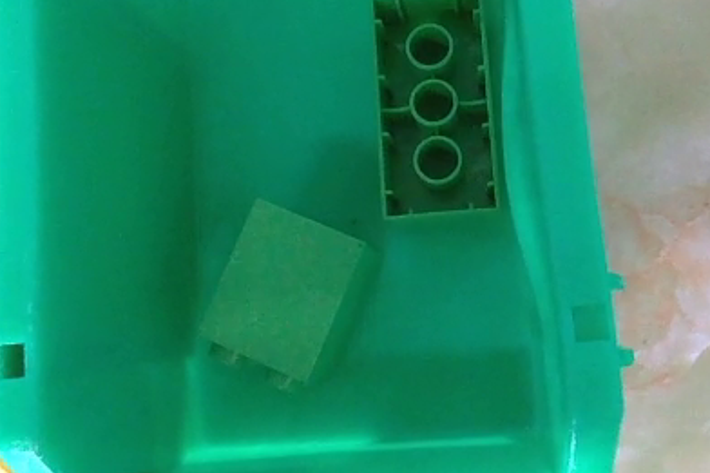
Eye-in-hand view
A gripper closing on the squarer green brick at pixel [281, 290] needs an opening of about 3.2 centimeters.
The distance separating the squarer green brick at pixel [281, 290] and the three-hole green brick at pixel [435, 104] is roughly 6.6 centimeters.
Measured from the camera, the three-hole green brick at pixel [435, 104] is 19.8 centimeters away.
